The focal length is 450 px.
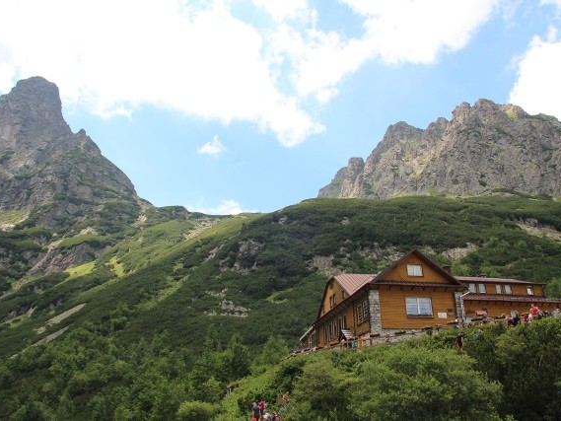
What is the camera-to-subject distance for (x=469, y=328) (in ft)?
75.7

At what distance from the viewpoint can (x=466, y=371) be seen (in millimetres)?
15887

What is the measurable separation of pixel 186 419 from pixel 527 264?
68683 millimetres

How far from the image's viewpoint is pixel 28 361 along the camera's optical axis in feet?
227

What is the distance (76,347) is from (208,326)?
68.8ft

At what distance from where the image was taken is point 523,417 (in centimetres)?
1705

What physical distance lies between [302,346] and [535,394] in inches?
1764

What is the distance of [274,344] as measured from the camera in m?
55.9

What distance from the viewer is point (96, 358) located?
6580 cm

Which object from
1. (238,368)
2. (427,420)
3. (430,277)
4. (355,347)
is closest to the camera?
(427,420)

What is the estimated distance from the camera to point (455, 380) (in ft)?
50.4

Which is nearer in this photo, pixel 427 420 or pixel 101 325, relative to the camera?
pixel 427 420

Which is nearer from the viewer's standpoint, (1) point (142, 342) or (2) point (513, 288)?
(2) point (513, 288)

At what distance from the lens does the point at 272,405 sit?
2558cm

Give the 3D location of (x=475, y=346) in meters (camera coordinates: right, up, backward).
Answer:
(8.65, -6.04, -20.28)

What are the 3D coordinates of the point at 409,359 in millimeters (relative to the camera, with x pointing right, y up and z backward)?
(4587, -5300, -16220)

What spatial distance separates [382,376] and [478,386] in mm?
3135

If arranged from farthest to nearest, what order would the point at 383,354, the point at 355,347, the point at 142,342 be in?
the point at 142,342 > the point at 355,347 > the point at 383,354

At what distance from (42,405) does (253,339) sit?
2796 centimetres

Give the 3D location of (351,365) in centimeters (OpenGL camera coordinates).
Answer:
(382, -835, -2452)

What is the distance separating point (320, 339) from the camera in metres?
46.3

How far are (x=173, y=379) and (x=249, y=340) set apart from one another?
15.1m
